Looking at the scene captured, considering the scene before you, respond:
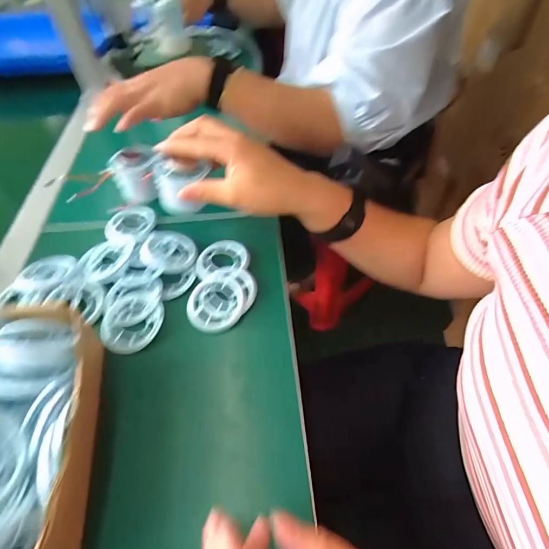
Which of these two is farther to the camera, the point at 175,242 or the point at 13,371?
the point at 175,242

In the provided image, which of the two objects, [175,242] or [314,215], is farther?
[175,242]

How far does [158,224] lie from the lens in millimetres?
432

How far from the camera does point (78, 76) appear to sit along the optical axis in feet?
2.086

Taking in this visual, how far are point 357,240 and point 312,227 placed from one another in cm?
6.0

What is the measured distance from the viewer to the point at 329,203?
34.0cm

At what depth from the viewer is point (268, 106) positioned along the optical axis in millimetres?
420

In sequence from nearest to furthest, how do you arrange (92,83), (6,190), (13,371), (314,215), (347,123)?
(13,371) → (314,215) → (347,123) → (92,83) → (6,190)

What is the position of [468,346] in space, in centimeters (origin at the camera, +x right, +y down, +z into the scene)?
(15.8, 5.9, 27.3)

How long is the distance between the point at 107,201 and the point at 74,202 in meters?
0.041

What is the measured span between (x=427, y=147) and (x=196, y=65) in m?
0.517

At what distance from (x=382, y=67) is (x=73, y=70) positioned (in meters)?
0.566

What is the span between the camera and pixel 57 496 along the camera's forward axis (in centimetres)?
20.0

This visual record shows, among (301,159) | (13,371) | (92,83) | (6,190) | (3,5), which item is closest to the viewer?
(13,371)

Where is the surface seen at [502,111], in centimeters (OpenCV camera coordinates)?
(61.6, -43.9, 90.7)

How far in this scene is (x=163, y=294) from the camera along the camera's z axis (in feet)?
1.163

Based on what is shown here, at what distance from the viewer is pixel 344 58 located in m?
0.435

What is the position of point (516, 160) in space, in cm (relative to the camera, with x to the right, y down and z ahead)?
(17.6, -8.3, 24.5)

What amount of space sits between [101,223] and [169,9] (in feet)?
1.416

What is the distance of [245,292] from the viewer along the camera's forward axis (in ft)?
1.159

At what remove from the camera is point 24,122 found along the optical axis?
718mm

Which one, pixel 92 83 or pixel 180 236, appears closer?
pixel 180 236

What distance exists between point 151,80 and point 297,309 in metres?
0.773
